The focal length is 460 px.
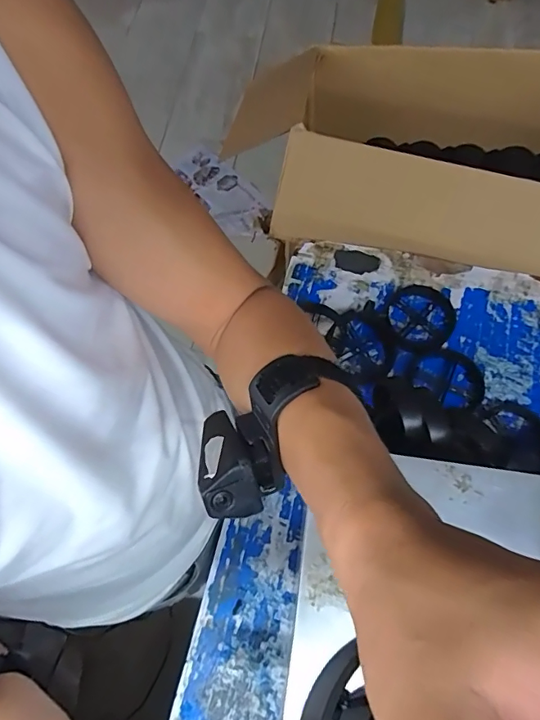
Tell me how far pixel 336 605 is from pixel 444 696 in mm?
339

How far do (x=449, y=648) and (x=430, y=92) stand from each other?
46.41 inches

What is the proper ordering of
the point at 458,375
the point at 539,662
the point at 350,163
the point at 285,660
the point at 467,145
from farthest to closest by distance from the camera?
the point at 467,145, the point at 350,163, the point at 458,375, the point at 285,660, the point at 539,662

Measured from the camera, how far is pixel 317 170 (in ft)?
2.648

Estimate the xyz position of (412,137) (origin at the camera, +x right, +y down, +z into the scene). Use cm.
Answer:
(34.9, -54.5, 112.4)

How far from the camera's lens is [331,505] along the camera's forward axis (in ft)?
0.559

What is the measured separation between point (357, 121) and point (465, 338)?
74.8 cm

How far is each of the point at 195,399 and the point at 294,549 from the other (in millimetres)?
277

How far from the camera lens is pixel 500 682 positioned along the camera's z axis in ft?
0.329

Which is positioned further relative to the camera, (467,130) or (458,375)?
(467,130)

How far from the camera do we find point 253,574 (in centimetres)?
56.2

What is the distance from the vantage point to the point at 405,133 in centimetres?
112.6

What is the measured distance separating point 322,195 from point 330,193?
15mm

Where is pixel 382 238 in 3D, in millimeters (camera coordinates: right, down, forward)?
(196, -212, 803)

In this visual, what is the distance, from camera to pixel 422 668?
0.109 metres

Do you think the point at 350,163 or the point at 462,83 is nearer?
the point at 350,163

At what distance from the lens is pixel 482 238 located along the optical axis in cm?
76.5

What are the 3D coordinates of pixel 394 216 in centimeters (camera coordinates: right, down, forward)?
(21.5, -24.7, 79.1)

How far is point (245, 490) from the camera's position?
0.228 metres

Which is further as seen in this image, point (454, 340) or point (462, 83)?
point (462, 83)

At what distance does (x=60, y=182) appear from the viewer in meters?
0.206

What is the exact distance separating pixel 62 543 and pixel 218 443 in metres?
0.129

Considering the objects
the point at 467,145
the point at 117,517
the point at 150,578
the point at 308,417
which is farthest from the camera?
the point at 467,145
